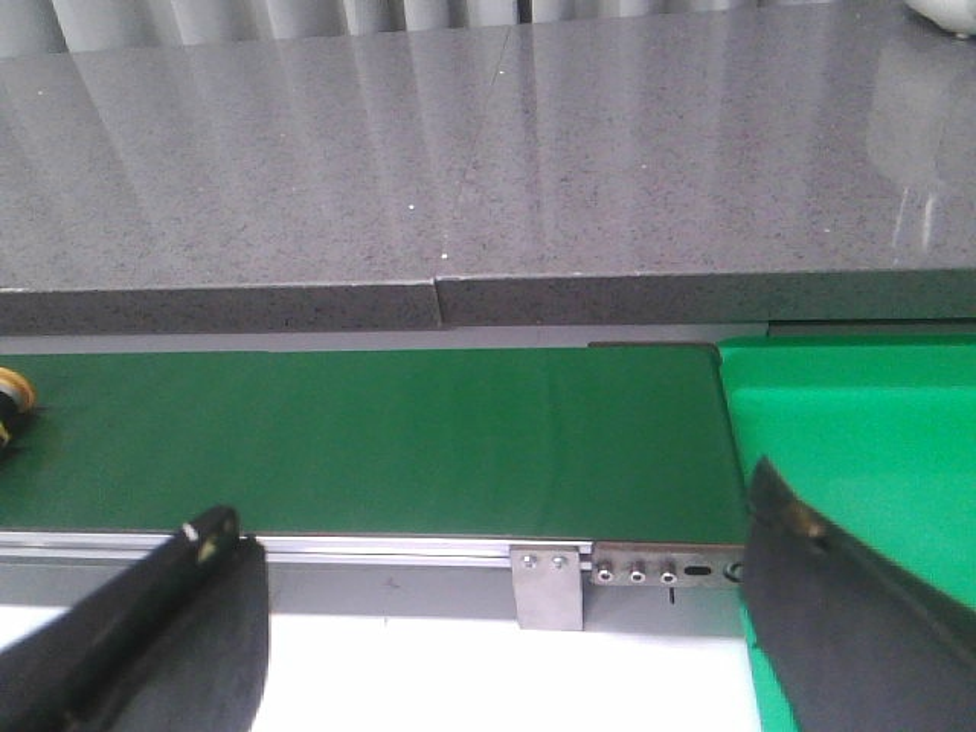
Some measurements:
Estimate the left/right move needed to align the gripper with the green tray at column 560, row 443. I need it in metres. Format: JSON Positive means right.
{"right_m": 0.037}
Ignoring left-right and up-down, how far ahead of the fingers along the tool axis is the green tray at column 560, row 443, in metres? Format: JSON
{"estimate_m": 0.268}
